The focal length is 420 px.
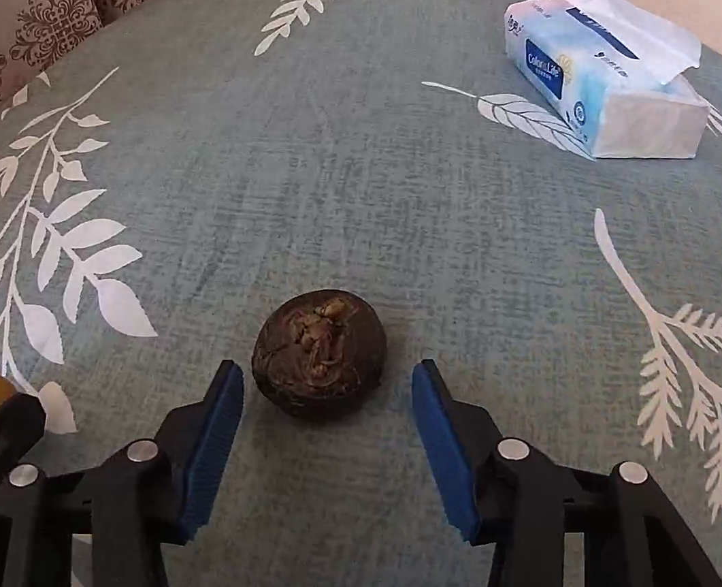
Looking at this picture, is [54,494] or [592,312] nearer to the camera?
[54,494]

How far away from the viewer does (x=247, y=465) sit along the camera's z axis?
0.118m

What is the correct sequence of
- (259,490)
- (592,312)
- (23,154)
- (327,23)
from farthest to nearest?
(327,23) → (23,154) → (592,312) → (259,490)

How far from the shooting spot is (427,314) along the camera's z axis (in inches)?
5.73

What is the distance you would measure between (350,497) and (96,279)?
0.137 m

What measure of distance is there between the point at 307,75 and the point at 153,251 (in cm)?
15.1

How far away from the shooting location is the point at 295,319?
12.2 centimetres

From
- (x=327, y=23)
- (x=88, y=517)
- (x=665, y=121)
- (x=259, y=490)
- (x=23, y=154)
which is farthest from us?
(x=327, y=23)

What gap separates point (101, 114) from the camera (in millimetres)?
233

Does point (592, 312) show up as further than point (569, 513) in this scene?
Yes

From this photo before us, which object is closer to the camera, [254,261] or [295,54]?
[254,261]

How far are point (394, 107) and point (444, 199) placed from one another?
0.243ft

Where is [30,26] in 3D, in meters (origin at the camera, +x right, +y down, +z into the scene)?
(-0.380, -0.307, 0.296)

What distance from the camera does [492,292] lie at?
0.149 meters

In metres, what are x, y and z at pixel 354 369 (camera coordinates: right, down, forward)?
(-0.002, 0.021, 0.116)

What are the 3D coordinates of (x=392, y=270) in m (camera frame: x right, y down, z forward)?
(0.012, -0.008, 0.156)

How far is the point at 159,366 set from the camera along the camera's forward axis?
136mm

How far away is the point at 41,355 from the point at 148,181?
103mm

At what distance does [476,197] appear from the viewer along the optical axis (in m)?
0.174

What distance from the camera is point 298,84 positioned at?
23.2 centimetres

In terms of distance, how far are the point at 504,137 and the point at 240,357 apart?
0.165 meters

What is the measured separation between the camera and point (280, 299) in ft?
0.494

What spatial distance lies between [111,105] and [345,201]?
205mm
